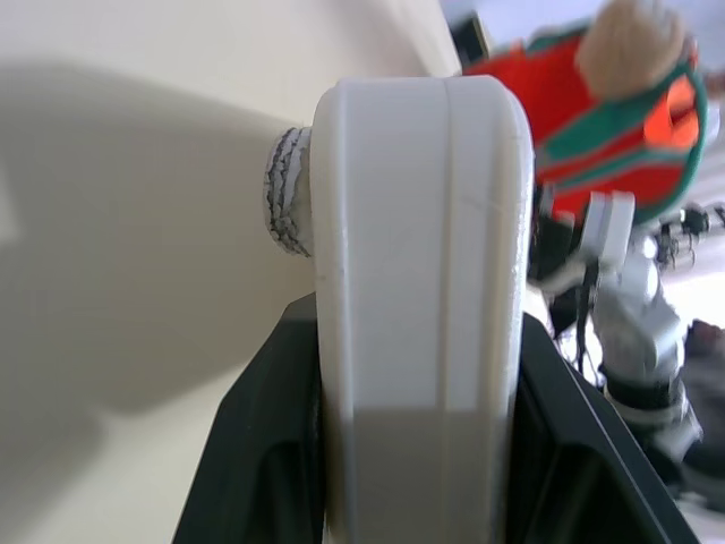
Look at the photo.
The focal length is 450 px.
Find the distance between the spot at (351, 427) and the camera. I'd say 6.3 cm.
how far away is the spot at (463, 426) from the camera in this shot Its depth is about 6.2 cm.
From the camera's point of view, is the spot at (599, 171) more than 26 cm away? yes
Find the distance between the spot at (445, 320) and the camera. Depth: 6.1 cm.
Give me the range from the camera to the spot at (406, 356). Roughly 6.2 cm from the viewpoint.
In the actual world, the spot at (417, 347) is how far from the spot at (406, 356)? Approximately 0.2 cm.
